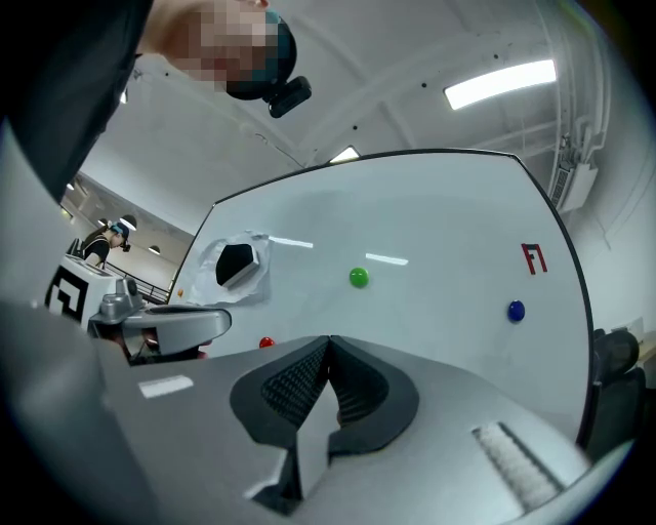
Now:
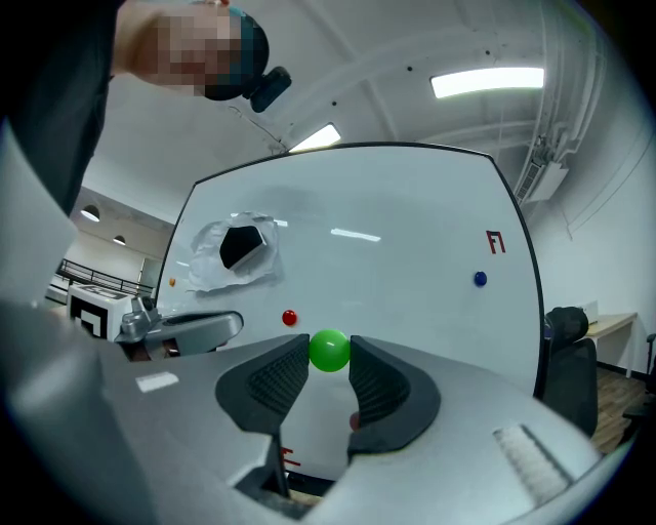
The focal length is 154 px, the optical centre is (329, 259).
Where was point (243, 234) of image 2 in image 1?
[237, 251]
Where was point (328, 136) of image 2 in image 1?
[348, 156]
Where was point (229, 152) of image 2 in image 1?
[258, 176]
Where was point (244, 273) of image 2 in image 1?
[235, 291]
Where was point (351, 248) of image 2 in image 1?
[343, 270]
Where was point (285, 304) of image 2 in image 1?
[266, 328]
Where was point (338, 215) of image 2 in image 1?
[334, 232]
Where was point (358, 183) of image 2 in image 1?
[360, 195]
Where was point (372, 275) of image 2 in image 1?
[367, 305]
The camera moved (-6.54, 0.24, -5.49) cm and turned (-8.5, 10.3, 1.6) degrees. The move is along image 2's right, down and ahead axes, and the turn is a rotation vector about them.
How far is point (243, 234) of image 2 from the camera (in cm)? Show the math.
Same point in image 1: (237, 251)
Lens distortion: too large to triangulate
Estimated depth ≈ 32.4 cm
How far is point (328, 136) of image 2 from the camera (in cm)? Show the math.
Same point in image 1: (348, 156)
Lens distortion: too large to triangulate
Estimated depth ≈ 133.8 cm
